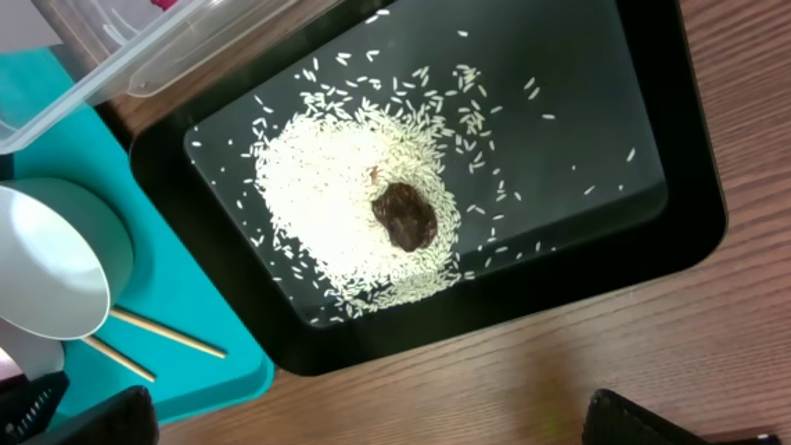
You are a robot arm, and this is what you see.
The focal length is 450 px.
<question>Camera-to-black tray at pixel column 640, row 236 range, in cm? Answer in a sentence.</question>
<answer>As far as I can tell, the black tray at pixel column 640, row 236 is 25.0 centimeters from the camera.</answer>
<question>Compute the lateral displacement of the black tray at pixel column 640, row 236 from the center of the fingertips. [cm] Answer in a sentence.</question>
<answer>The horizontal offset in the image from the tool tip to the black tray at pixel column 640, row 236 is 15.2 centimeters right.</answer>
